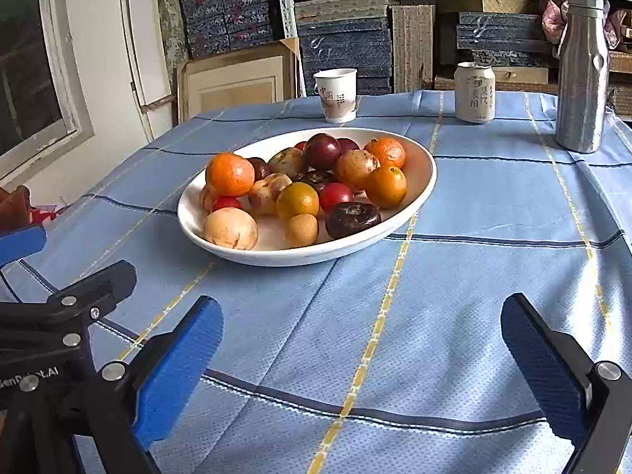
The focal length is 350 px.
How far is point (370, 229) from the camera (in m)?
0.245
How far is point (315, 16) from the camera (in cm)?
132.0
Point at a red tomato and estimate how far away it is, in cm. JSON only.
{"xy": [337, 193], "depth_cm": 30.2}
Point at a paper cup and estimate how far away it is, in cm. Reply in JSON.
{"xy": [337, 85], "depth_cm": 54.6}
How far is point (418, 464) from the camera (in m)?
0.132
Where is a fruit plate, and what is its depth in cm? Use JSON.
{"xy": [271, 252], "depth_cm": 23.1}
